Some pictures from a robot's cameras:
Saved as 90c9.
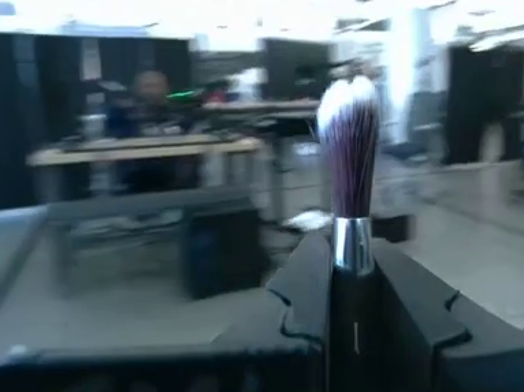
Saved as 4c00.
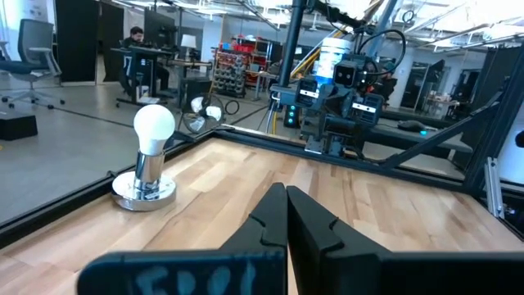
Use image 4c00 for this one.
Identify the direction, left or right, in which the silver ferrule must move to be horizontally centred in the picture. right
